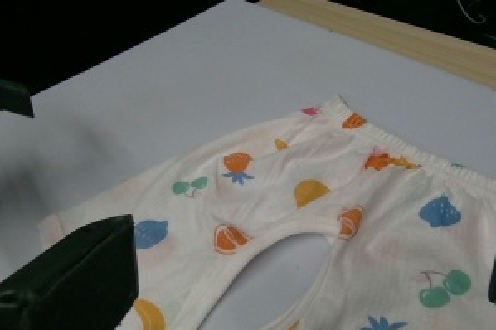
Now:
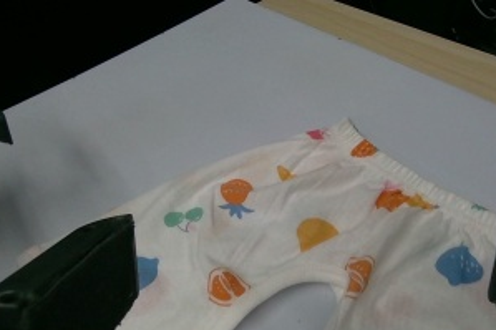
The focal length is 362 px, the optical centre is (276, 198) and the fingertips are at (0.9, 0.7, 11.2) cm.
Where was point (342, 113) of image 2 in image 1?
[334, 92]
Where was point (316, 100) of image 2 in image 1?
[309, 83]
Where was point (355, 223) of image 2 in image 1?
[346, 181]
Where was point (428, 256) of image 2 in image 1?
[413, 206]
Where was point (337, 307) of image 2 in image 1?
[331, 250]
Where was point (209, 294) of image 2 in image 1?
[215, 246]
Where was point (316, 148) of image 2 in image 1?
[310, 123]
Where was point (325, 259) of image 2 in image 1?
[320, 212]
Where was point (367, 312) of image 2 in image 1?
[358, 253]
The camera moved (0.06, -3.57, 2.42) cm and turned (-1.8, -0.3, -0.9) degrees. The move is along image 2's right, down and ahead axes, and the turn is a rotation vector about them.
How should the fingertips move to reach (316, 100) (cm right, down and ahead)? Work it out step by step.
In image 1: (309, 83)
Lens distortion: small
Corrected for the turn = (309, 83) rotated by (1.8, 0.3, 0.9) degrees = (313, 71)
Shift in y = 71 - 100 = -29 px
Pixels from centre = 71 - 198 = -127 px
Depth = (focal length · move down - pixels from centre · move ahead) / shift = (362 · (-3.57) - (-127) · 2.42) / (-29) = (-1292.34 - (-307.34)) / (-29) = -985 / (-29) = 34.0 cm
Right of the camera = (x - centre x) · depth / focal length = (316 - 276) · 34.0 / 362 = 3.8 cm
Down from the camera = (y - centre y) · depth / focal length = (100 - 198) · 34.0 / 362 = -9.2 cm
Offset = (right, down, depth) - fingertips = (3.8, -9.2, 34.0) - (0.9, 0.7, 11.2) = (2.9, -9.9, 22.8) cm
Between the fingers? no
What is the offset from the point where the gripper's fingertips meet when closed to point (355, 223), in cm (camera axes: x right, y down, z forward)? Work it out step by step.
In image 1: (346, 181)
Lens distortion: small
Corrected for the turn = (346, 181) rotated by (1.8, 0.3, 0.9) degrees = (348, 171)
Shift in y = 171 - 223 = -52 px
Pixels from centre = 171 - 198 = -27 px
Depth = (focal length · move down - pixels from centre · move ahead) / shift = (362 · (-3.57) - (-27) · 2.42) / (-52) = (-1292.34 - (-65.34)) / (-52) = -1227 / (-52) = 23.6 cm
Right of the camera = (x - centre x) · depth / focal length = (355 - 276) · 23.6 / 362 = 5.2 cm
Down from the camera = (y - centre y) · depth / focal length = (223 - 198) · 23.6 / 362 = 1.6 cm
Offset = (right, down, depth) - fingertips = (5.2, 1.6, 23.6) - (0.9, 0.7, 11.2) = (4.3, 0.9, 12.4) cm
Between the fingers? no
